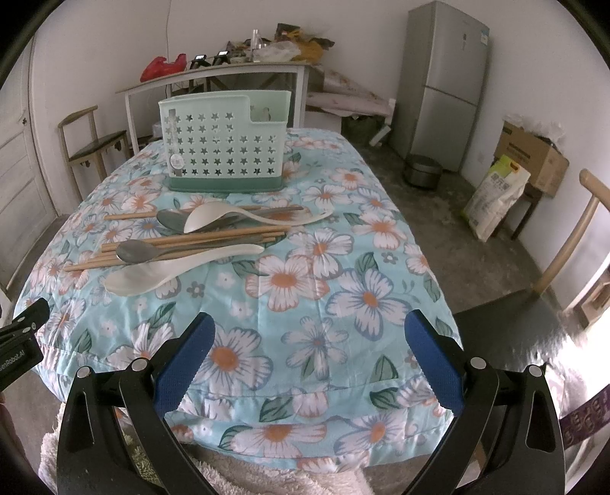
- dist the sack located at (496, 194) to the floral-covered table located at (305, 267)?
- 133.9 cm.
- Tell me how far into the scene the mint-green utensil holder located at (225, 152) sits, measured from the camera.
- 27.3 cm.
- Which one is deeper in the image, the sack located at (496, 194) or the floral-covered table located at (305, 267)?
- The sack.
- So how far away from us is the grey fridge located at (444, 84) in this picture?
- 131.0 cm.
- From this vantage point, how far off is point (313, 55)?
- 137.8 cm.
